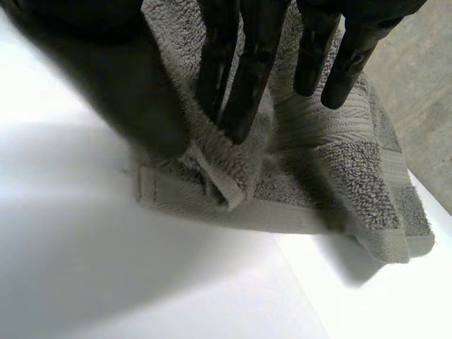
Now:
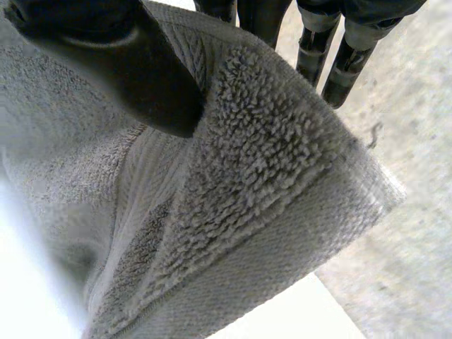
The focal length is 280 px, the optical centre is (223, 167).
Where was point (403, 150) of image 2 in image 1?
out of view
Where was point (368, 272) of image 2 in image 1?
out of view
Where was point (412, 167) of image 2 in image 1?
out of view
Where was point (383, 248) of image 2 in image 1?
out of view
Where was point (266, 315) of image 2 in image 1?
out of view
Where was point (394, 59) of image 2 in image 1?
out of view
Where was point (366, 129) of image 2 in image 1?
out of view
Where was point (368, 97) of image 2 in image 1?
out of view
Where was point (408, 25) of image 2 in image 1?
out of view
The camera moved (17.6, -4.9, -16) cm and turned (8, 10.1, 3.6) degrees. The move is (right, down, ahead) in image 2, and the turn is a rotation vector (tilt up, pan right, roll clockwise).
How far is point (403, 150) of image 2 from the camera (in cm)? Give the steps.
Same point in image 1: out of view, so can't triangulate
Estimated depth ~ 59.8 cm
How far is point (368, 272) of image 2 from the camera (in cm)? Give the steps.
Same point in image 1: out of view, so can't triangulate
Estimated depth ~ 61.8 cm
